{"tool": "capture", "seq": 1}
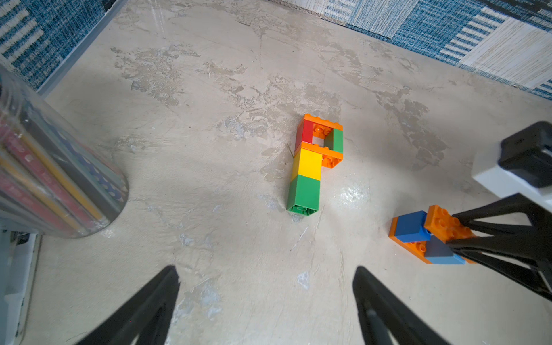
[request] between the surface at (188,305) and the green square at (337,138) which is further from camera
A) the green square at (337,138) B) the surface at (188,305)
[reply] A
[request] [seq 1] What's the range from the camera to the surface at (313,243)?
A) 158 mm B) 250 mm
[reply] B
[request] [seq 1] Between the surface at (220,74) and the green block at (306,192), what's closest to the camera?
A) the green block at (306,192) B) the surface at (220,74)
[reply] A
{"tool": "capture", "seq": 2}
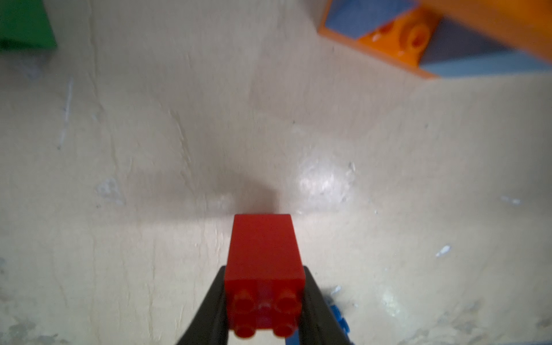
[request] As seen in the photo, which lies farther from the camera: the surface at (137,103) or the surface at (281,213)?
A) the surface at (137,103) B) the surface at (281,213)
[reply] B
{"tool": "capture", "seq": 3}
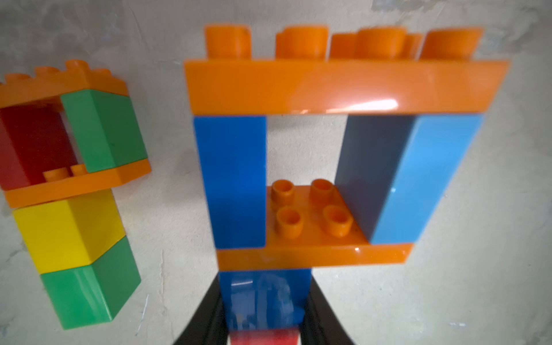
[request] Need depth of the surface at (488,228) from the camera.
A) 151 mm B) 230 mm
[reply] A
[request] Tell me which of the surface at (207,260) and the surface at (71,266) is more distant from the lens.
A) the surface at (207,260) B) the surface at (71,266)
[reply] A
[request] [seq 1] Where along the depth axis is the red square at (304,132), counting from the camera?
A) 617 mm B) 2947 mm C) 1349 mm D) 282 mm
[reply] D
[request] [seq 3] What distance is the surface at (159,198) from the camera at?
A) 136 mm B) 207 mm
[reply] A
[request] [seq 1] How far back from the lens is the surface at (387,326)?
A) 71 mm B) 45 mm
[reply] A
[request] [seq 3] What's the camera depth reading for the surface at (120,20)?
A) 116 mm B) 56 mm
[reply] A
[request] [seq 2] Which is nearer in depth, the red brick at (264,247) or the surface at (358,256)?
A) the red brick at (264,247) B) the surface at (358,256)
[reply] A
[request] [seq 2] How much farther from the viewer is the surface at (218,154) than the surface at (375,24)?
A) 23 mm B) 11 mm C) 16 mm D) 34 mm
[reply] D
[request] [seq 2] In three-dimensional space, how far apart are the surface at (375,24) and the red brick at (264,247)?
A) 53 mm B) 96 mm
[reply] B
